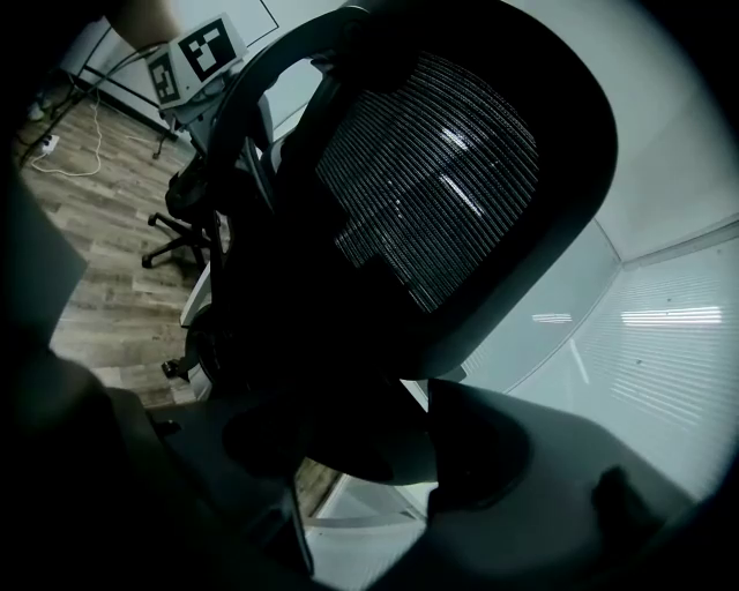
The image puts the spot at pixel x=473, y=354 at a depth of 31.3 inches.
The estimated depth of the spot at pixel x=530, y=292 from the camera is 29.4 inches.
The distance from the camera to the spot at pixel x=499, y=328 comes out to 30.6 inches.
Going straight from the spot at pixel x=530, y=292 to the spot at pixel x=499, y=328 covers 10.5 inches.
